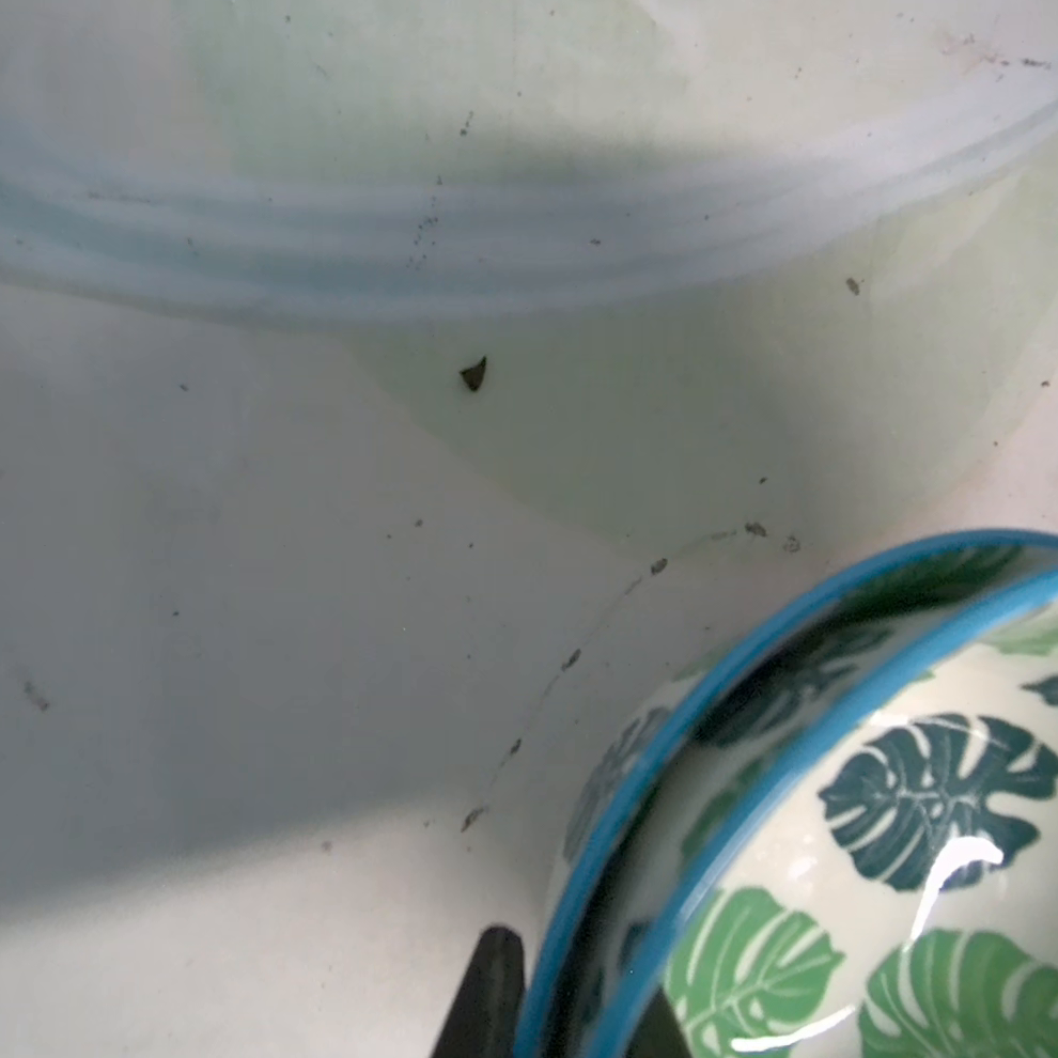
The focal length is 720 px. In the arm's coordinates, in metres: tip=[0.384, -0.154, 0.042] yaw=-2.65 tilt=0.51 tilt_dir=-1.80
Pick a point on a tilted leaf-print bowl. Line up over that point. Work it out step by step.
Tilted leaf-print bowl: pixel (1056, 840)
Going straight down, the gripper lands at: (504, 816)
Error right in the image ≈ 0.085 m
Error up in the image ≈ -0.002 m
Image right, in the arm's axes = (cos(yaw), sin(yaw)) = (cos(-2.65), sin(-2.65)) = (-0.882, -0.472)
Image up, in the arm's axes = (-sin(yaw), cos(yaw)) = (0.472, -0.882)
Move = error right × image right + error up × image up = 0.085 × (-0.882, -0.472) + (-0.002) × (0.472, -0.882) = (-0.076, -0.038) m
Target = tip + move = (0.384, -0.154) + (-0.076, -0.038) = (0.308, -0.192) m
Length of the move = √((-0.076)² + (-0.038)²) = 0.085 m
Lined up to begin with (within 0.02 m)? 0.085 ≥ 0.02, so no
